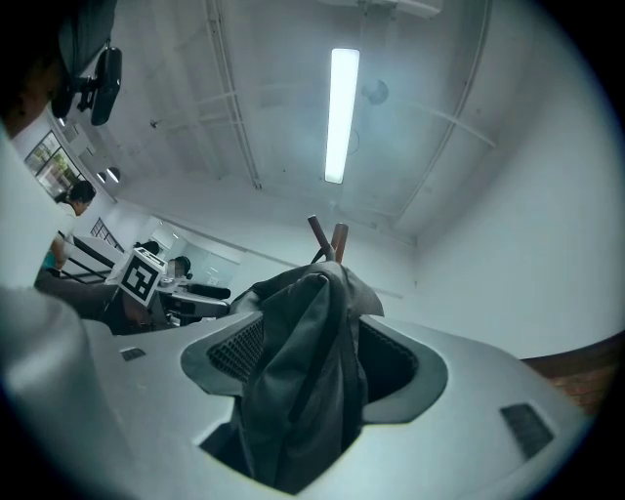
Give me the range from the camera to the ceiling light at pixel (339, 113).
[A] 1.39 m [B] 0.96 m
[B] 0.96 m
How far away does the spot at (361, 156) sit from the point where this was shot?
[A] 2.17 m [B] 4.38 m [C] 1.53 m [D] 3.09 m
[C] 1.53 m
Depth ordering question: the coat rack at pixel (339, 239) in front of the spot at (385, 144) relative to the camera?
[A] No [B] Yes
[B] Yes
